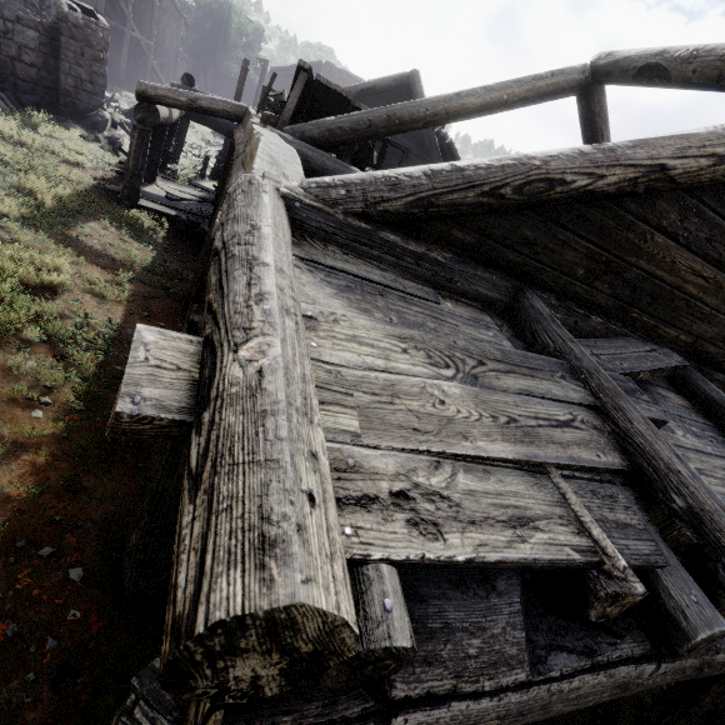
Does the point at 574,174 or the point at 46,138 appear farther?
the point at 46,138

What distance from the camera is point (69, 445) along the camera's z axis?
4.12 m

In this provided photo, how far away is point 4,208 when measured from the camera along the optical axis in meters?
6.92

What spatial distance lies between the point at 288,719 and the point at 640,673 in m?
1.56

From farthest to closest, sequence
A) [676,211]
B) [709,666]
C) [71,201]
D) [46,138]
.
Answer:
1. [46,138]
2. [71,201]
3. [676,211]
4. [709,666]

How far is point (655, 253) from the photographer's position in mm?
3482

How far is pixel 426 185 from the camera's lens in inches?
105

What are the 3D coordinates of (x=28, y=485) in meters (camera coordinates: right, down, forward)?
(-3.11, 1.15, 3.64)

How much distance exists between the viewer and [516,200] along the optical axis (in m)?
2.82

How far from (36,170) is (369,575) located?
459 inches

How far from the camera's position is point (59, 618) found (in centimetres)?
312

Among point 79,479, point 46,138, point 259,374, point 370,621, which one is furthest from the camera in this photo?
point 46,138

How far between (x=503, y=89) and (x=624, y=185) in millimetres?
4927

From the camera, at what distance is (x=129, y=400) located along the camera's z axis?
3.94 ft

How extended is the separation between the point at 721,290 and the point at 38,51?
18.7m

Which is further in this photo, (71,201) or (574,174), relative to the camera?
(71,201)

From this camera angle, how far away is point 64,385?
464 centimetres

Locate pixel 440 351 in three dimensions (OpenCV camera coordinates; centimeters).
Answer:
(42, -5, 215)

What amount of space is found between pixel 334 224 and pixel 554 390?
66.3 inches

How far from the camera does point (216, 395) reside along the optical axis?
1.21m

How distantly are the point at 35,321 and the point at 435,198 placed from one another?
17.5 feet

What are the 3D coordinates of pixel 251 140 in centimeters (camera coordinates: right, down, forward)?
(-121, -241, 444)

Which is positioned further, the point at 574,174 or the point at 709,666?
the point at 574,174
